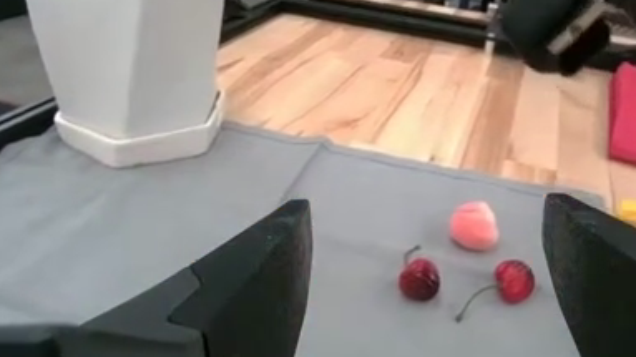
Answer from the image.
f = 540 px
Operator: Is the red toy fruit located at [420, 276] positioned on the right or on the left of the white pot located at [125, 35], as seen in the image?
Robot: Right.
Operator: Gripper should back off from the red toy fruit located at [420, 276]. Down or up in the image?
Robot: Up.
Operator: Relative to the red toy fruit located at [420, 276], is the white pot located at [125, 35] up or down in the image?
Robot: Up.
